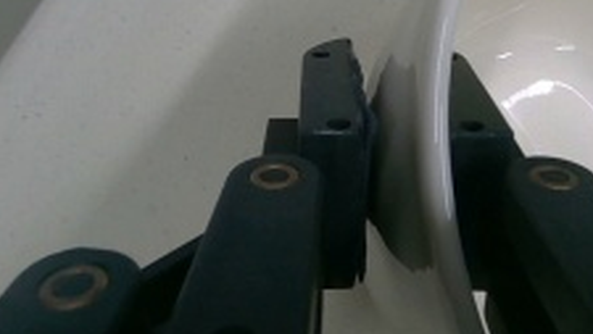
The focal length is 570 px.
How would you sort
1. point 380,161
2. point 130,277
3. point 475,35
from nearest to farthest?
point 130,277
point 380,161
point 475,35

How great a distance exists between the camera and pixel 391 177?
8.8 cm

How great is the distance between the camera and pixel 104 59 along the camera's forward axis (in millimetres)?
143

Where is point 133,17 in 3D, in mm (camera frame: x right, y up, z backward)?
(-40, 38, -143)

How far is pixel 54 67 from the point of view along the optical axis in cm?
14.1

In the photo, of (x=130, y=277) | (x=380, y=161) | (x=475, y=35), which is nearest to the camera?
(x=130, y=277)

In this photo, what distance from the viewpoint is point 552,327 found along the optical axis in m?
0.065

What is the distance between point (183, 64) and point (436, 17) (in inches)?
3.20

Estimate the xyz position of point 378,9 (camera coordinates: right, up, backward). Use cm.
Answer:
(2.2, 4.3, -15.0)

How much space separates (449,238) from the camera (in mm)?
74

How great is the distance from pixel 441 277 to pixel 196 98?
9.0 centimetres

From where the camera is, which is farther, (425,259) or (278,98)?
(278,98)

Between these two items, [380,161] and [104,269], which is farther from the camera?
[380,161]

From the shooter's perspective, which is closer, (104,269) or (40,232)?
(104,269)

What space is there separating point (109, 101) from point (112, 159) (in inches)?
0.56

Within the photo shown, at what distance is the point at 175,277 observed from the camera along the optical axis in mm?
74

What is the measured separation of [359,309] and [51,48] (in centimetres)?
10.1

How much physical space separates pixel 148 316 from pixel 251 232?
1.5 centimetres

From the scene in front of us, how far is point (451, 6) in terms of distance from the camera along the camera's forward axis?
80 mm

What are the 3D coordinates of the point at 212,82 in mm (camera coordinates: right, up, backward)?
(-21, 22, -146)

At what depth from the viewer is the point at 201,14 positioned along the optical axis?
0.145 meters

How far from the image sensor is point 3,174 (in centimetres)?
14.1
